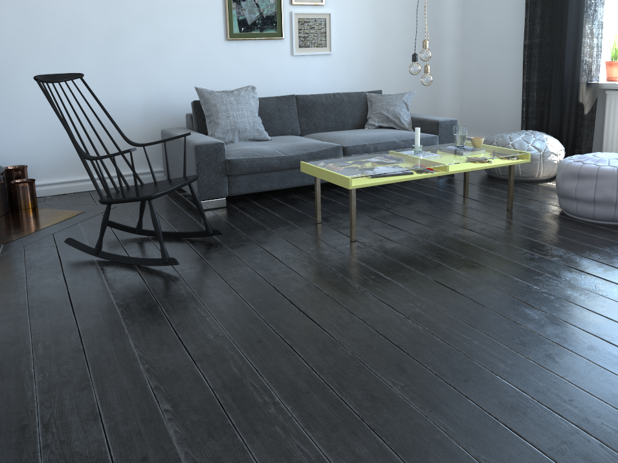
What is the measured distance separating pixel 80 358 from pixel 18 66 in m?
3.06

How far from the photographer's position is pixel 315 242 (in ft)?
11.0

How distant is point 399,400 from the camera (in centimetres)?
187

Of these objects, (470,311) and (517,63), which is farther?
(517,63)

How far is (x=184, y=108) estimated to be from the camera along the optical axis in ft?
16.2

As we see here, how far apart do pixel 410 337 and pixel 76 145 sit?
1.97 meters

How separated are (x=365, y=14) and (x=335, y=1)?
1.19 feet

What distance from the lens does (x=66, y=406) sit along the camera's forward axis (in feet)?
6.16

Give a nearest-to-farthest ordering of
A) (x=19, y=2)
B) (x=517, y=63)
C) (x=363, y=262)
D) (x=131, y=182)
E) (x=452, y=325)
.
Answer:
(x=452, y=325), (x=363, y=262), (x=19, y=2), (x=131, y=182), (x=517, y=63)

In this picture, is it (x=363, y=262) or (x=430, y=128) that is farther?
(x=430, y=128)

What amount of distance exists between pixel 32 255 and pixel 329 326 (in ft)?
6.19

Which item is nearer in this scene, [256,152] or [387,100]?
[256,152]

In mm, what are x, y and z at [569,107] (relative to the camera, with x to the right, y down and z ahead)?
(2296, -1095, 4951)

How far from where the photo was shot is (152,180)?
4951mm

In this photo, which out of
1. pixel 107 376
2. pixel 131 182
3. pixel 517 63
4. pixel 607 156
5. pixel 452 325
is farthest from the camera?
pixel 517 63

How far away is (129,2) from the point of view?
4484mm

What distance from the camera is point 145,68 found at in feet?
15.4

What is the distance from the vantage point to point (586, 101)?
15.6ft

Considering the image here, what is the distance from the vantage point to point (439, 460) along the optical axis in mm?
1612

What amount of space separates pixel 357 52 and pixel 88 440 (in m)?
4.68

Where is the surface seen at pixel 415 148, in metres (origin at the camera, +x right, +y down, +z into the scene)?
(0.72, -0.56, 3.81)

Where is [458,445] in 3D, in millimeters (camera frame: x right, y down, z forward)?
(414, 589, 1663)

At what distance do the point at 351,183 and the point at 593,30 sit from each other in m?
2.92
